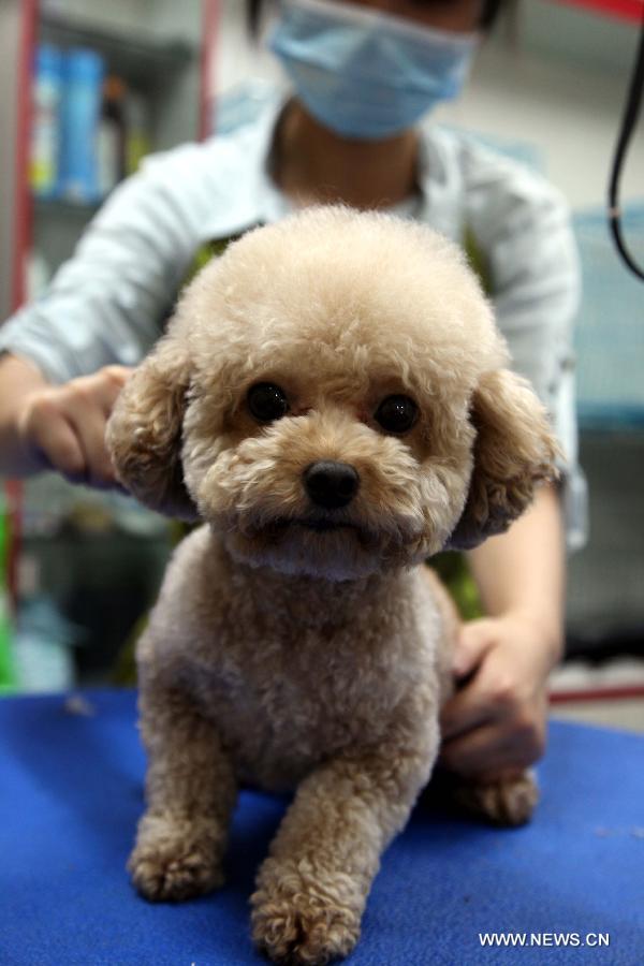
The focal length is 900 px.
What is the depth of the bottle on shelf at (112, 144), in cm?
189.3
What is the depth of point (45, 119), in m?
1.761
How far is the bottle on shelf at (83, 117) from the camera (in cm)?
181.1
